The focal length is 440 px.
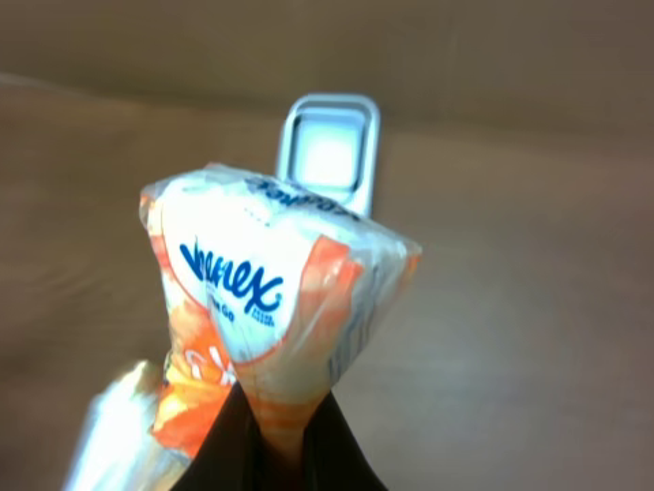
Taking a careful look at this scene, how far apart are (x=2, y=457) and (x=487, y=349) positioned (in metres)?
0.48

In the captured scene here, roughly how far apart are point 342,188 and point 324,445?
35.6 centimetres

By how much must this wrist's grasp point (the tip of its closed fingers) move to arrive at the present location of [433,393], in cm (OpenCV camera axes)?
(10.3, 9.6, 30.8)

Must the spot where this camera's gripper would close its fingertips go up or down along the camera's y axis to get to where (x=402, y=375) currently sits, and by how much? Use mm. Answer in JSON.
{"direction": "down", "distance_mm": 84}

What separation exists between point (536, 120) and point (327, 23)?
237mm

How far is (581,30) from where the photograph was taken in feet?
1.24

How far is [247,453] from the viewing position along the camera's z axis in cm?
6.4

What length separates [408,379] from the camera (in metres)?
0.41

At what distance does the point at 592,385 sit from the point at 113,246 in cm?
49.1

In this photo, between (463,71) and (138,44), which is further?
(138,44)

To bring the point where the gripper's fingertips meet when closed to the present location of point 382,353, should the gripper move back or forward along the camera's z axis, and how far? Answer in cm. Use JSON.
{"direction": "forward", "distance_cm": 32.4}

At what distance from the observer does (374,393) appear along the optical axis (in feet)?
1.33

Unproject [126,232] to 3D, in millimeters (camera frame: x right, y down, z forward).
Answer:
(-233, -15, 492)

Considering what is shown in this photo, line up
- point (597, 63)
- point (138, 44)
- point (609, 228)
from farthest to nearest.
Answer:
point (138, 44) > point (609, 228) > point (597, 63)

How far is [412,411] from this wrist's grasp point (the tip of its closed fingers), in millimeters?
334

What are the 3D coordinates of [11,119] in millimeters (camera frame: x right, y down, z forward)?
(-446, -179, 579)

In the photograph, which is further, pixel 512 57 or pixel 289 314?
pixel 512 57

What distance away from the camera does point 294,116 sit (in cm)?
42.5

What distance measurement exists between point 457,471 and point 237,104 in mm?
458

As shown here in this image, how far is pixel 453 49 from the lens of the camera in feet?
1.37

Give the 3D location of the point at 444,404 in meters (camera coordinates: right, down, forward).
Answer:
(0.102, 0.139, 0.398)

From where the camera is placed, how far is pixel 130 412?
1.228 ft

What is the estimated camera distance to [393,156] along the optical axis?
0.50 metres

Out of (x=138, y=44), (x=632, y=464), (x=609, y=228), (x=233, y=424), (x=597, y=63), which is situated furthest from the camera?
(x=138, y=44)

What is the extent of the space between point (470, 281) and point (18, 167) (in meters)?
0.57

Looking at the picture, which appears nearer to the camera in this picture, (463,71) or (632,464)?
(632,464)

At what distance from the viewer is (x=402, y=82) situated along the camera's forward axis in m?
0.47
